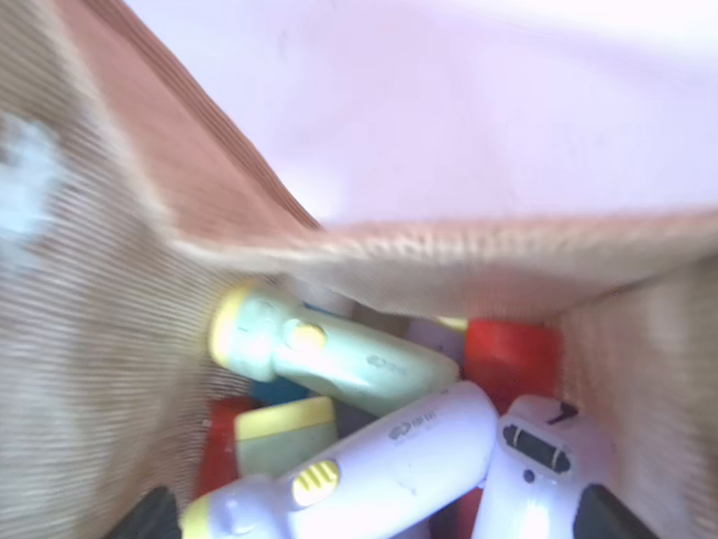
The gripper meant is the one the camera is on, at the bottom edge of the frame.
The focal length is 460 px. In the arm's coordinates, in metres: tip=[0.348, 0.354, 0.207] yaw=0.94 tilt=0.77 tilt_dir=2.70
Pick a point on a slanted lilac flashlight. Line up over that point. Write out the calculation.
Slanted lilac flashlight: at (381, 481)
Where the gripper would land: (423, 460)
Gap right in the image ≈ -0.015 m
Gap up in the image ≈ -0.006 m
Image right, in the arm's axes = (cos(yaw), sin(yaw)) = (cos(0.94), sin(0.94)) = (0.590, 0.808)
Image up, in the arm's axes = (-sin(yaw), cos(yaw)) = (-0.808, 0.590)
Move = gap right · image right + gap up · image up = -0.015 · (0.590, 0.808) + (-0.006) · (-0.808, 0.590) = (-0.004, -0.016) m
New position = tip + move = (0.348, 0.354) + (-0.004, -0.016) = (0.344, 0.338) m
Length of the move = √((-0.004)² + (-0.016)²) = 0.016 m
Lined up before moving (within 0.02 m)? 0.016 < 0.02, so yes
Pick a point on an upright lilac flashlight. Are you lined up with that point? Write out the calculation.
Upright lilac flashlight: at (524, 524)
Where the gripper would land: (423, 460)
Gap right in the image ≈ 0.034 m
Gap up in the image ≈ -0.015 m
Image right, in the arm's axes = (cos(yaw), sin(yaw)) = (cos(0.94), sin(0.94)) = (0.590, 0.808)
Image up, in the arm's axes = (-sin(yaw), cos(yaw)) = (-0.808, 0.590)
Move = gap right · image right + gap up · image up = 0.034 · (0.590, 0.808) + (-0.015) · (-0.808, 0.590) = (0.032, 0.019) m
New position = tip + move = (0.348, 0.354) + (0.032, 0.019) = (0.380, 0.373) m
Length of the move = √(0.032² + 0.019²) = 0.037 m
Lined up (within 0.02 m)? 0.037 ≥ 0.02, so no
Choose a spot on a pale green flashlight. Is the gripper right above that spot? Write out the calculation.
Pale green flashlight: at (344, 358)
Where the gripper would land: (423, 460)
Gap right in the image ≈ -0.039 m
Gap up in the image ≈ 0.037 m
Image right, in the arm's axes = (cos(yaw), sin(yaw)) = (cos(0.94), sin(0.94)) = (0.590, 0.808)
Image up, in the arm's axes = (-sin(yaw), cos(yaw)) = (-0.808, 0.590)
Move = gap right · image right + gap up · image up = -0.039 · (0.590, 0.808) + 0.037 · (-0.808, 0.590) = (-0.053, -0.010) m
New position = tip + move = (0.348, 0.354) + (-0.053, -0.010) = (0.295, 0.344) m
Length of the move = √((-0.053)² + (-0.010)²) = 0.054 m
Lined up (within 0.02 m)? 0.054 ≥ 0.02, so no
